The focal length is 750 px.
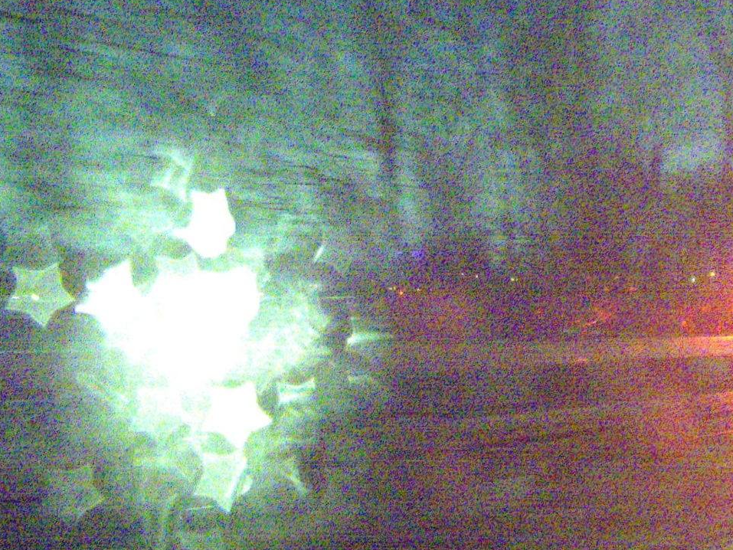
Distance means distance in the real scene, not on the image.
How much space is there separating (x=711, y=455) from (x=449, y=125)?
8.07 m

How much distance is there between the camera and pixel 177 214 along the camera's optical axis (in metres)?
16.5

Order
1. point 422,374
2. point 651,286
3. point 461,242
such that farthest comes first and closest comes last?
point 651,286 → point 461,242 → point 422,374

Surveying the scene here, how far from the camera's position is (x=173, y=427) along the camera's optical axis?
59.6ft

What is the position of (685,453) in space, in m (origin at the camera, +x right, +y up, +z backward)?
(2.95, -1.60, -7.35)

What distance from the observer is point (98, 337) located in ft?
11.4

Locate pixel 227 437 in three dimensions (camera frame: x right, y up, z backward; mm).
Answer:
(-2795, -3110, -14770)

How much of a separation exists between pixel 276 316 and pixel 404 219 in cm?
302

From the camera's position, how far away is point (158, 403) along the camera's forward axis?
3722mm

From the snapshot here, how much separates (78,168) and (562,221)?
7.93 meters

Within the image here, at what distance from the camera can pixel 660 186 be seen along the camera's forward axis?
11.8 meters

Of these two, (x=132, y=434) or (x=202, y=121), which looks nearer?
(x=202, y=121)

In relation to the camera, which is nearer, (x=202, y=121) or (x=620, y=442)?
(x=620, y=442)

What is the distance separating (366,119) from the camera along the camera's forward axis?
32.1ft

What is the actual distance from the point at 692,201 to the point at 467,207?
4.54 m

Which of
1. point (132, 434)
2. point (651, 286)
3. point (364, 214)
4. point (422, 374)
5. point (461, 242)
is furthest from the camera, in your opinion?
point (651, 286)

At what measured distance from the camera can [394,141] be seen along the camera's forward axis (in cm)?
1106

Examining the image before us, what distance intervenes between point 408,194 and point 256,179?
328 cm

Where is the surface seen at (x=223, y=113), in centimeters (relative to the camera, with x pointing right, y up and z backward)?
(-133, 144, -691)

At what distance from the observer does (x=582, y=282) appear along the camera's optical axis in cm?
2279

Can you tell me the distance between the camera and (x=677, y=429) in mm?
6419

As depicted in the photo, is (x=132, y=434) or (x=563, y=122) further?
(x=132, y=434)

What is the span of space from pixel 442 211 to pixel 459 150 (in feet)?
3.53
